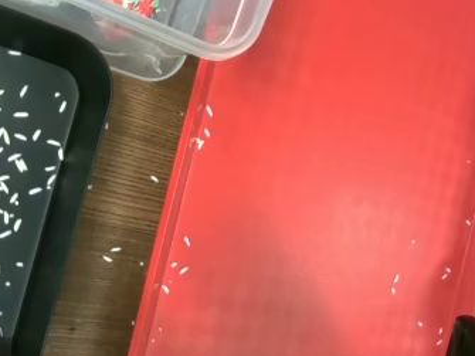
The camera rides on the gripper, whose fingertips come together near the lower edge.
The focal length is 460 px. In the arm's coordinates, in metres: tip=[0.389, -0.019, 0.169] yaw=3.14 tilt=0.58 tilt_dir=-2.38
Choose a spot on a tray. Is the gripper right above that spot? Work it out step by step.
Tray: pixel (338, 190)
Where the gripper would land: (88, 216)
Error right in the image ≈ 0.174 m
Error up in the image ≈ 0.009 m
Image right, in the arm's axes = (cos(yaw), sin(yaw)) = (cos(3.14), sin(3.14)) = (-1.000, 0.002)
Image up, in the arm's axes = (-sin(yaw), cos(yaw)) = (-0.002, -1.000)
Move = error right × image right + error up × image up = 0.174 × (-1.000, 0.002) + 0.009 × (-0.002, -1.000) = (-0.174, -0.009) m
Goal = tip + move = (0.389, -0.019) + (-0.174, -0.009) = (0.215, -0.028) m
Length of the move = √((-0.174)² + (-0.009)²) = 0.174 m
Lined up (within 0.02 m)? 0.174 ≥ 0.02, so no
